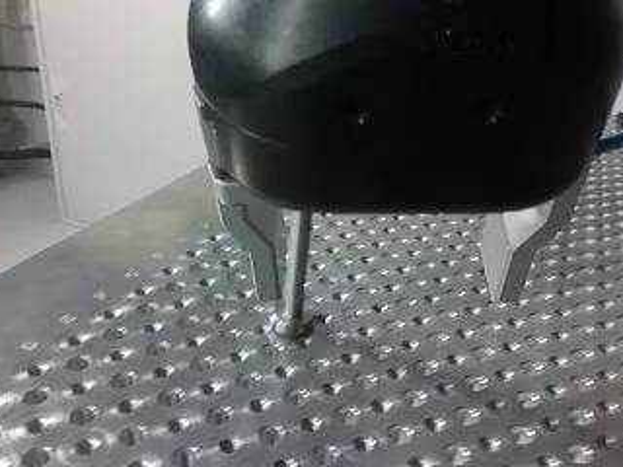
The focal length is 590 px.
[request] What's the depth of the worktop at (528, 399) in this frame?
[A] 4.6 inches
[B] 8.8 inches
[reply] [B] 8.8 inches
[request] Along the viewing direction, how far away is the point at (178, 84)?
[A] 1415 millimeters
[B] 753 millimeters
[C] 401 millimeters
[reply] [A] 1415 millimeters
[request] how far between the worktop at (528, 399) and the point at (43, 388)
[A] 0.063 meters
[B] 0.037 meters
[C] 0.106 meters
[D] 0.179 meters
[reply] [D] 0.179 meters
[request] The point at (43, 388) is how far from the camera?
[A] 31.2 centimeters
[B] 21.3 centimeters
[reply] [B] 21.3 centimeters
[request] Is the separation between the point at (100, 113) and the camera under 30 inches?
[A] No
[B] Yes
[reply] [A] No
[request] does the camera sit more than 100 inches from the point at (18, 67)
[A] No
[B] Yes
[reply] [A] No
